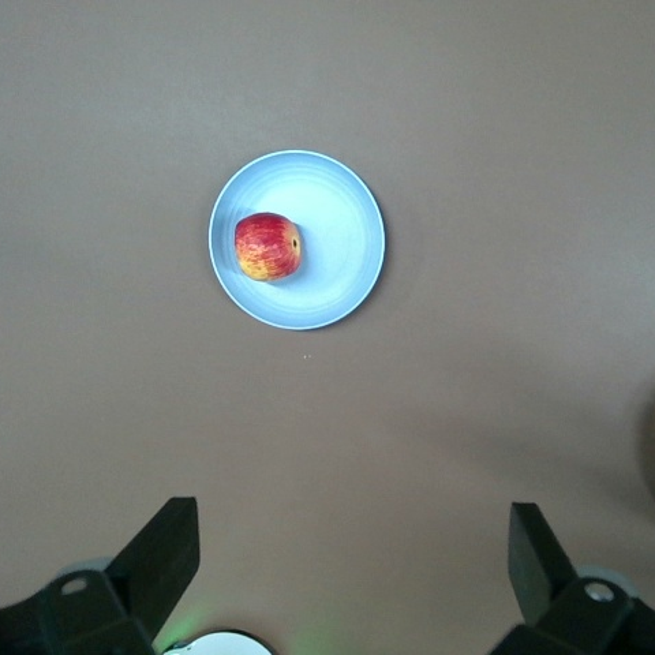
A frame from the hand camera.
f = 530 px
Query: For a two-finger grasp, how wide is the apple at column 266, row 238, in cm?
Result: It's about 6.8 cm across.
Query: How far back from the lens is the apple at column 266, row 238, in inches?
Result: 21.4 in or so.
